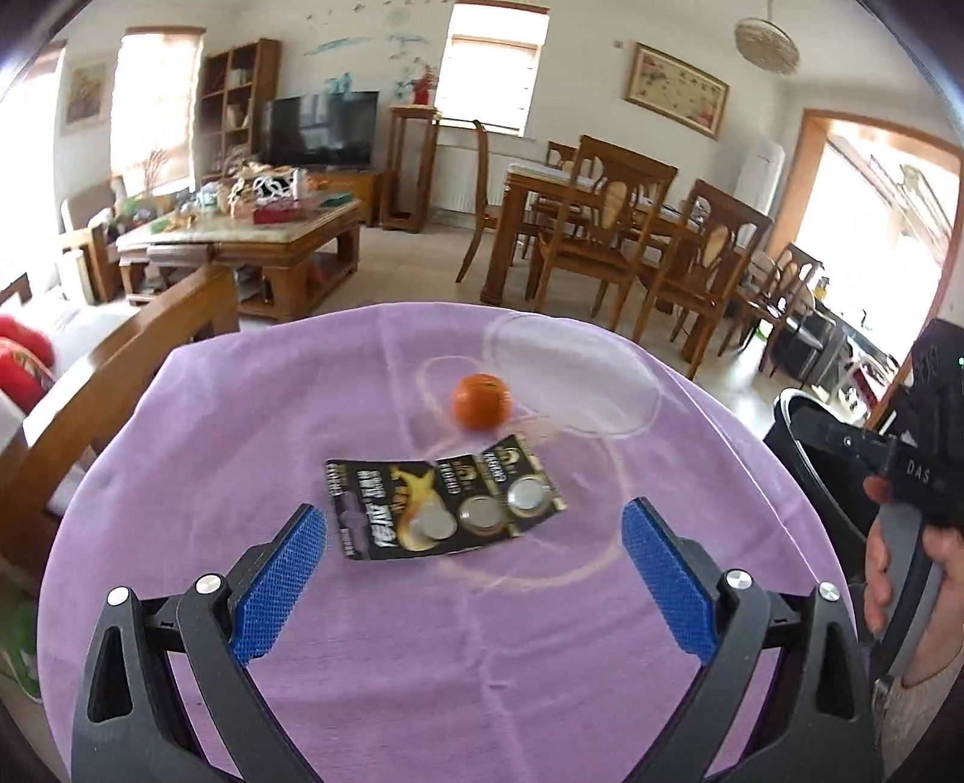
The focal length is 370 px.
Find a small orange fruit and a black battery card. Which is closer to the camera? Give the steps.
Small orange fruit: at (481, 401), depth ≈ 23.1 cm
Black battery card: at (443, 506), depth ≈ 19.8 cm
Depths: 19.8 < 23.1
Closer: black battery card
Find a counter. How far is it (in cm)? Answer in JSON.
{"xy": [422, 633], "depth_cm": 14.6}
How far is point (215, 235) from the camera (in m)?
1.283
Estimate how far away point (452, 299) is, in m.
2.025
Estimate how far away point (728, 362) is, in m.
2.241
